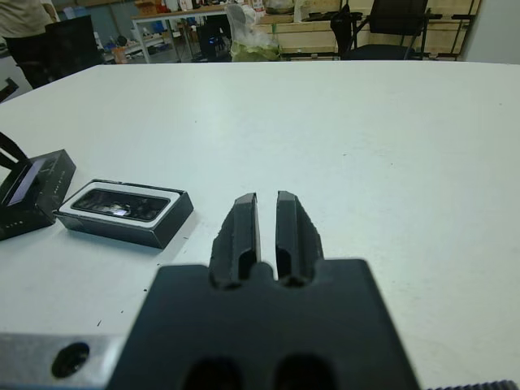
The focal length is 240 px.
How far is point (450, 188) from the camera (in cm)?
21.2
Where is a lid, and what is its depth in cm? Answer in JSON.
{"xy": [28, 191], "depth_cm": 22.3}
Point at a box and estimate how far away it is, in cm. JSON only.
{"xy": [130, 227], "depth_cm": 18.1}
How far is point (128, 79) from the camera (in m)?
0.598
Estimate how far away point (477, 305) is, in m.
0.139
